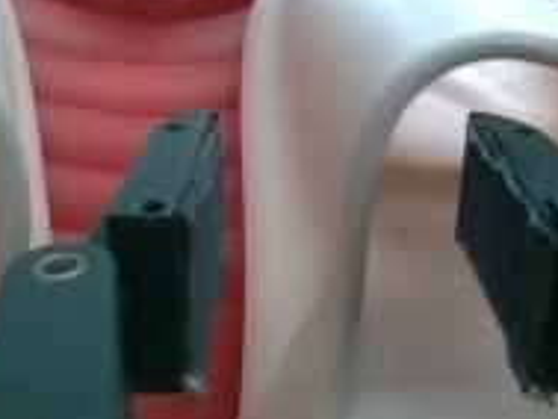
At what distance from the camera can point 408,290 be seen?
0.150 metres

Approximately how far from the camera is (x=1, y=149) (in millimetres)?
94

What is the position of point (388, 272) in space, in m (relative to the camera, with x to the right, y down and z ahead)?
(0.026, 0.015, 0.153)

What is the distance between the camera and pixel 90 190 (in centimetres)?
17.6

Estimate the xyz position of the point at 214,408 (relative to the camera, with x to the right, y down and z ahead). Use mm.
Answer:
(-15, 46, 151)

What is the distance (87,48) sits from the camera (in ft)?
0.639

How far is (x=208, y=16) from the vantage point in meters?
0.209

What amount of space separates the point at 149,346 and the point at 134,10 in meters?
0.145

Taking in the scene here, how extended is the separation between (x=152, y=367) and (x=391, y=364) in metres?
0.069

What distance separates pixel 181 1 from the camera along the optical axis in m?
0.204

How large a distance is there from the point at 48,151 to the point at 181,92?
0.043m

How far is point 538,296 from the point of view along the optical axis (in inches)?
3.26

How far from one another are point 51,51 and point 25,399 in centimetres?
15.5

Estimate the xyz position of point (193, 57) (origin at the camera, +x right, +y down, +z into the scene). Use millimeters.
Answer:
(-27, -48, 203)

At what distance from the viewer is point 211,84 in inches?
7.90

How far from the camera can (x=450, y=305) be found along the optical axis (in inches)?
5.86

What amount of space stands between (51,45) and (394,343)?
5.20 inches
